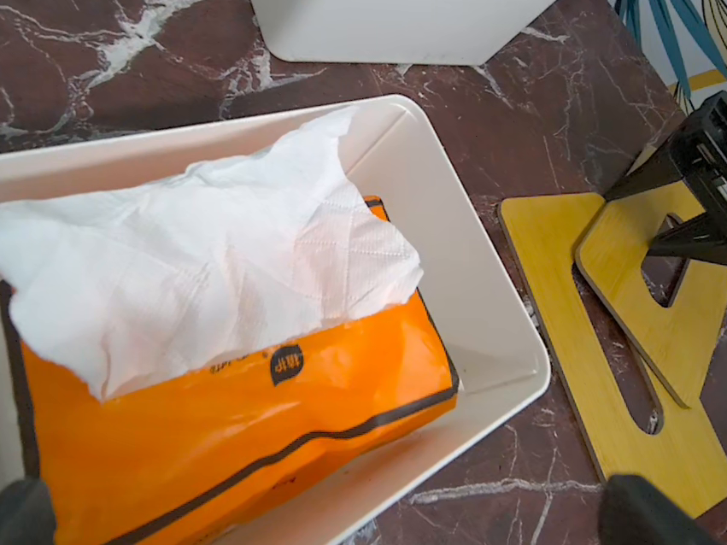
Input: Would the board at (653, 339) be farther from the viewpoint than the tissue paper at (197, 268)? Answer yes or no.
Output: yes
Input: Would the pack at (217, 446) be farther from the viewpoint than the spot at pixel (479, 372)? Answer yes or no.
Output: no
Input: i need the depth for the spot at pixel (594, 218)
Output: Its depth is about 46.0 cm.
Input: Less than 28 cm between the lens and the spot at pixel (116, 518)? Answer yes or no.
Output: yes
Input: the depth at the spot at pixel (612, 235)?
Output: Somewhere near 46.3 cm.
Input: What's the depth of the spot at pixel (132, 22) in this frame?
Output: I'd say 30.0 cm.
